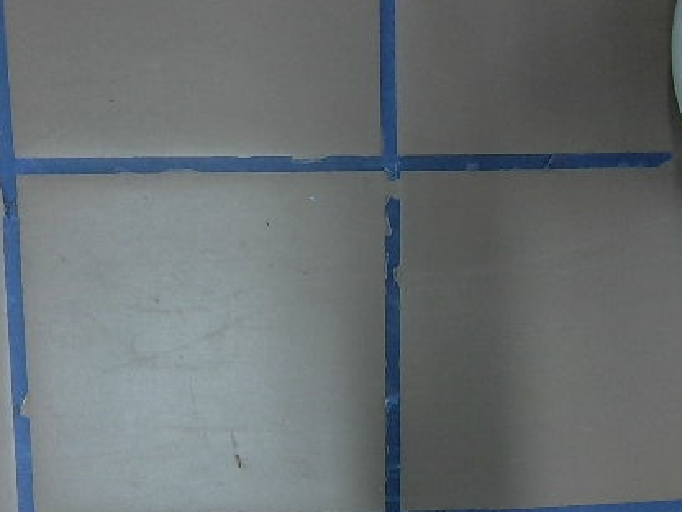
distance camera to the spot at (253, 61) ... 47.5 centimeters
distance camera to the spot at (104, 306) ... 48.7 centimeters
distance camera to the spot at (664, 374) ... 50.4 centimeters
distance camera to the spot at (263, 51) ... 47.4 centimeters
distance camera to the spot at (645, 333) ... 50.1 centimeters
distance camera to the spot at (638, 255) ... 49.6 centimeters
